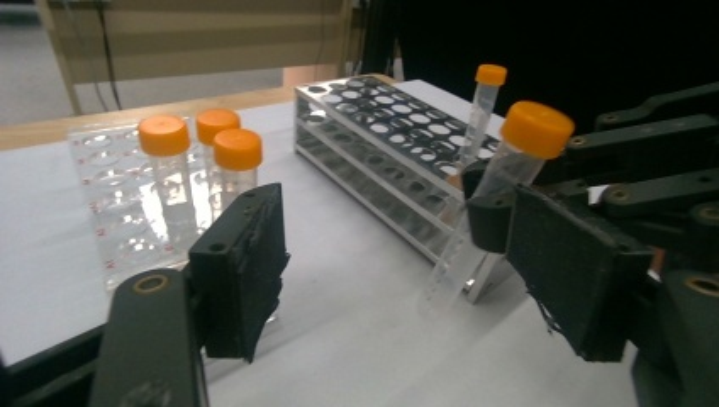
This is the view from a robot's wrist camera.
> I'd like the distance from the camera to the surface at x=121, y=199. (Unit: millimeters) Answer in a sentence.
The estimated depth of the surface at x=121, y=199 from the camera is 198 millimeters.
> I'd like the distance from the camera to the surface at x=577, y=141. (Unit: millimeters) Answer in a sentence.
The estimated depth of the surface at x=577, y=141 from the camera is 149 millimeters.
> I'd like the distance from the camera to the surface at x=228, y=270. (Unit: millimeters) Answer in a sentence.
The estimated depth of the surface at x=228, y=270 from the camera is 71 millimeters.
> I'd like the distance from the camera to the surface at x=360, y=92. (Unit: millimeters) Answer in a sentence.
The estimated depth of the surface at x=360, y=92 from the camera is 364 millimeters.
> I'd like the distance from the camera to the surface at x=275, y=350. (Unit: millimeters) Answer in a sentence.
The estimated depth of the surface at x=275, y=350 from the camera is 213 millimeters.
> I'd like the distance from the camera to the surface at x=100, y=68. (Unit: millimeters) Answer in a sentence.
The estimated depth of the surface at x=100, y=68 from the camera is 1294 millimeters.
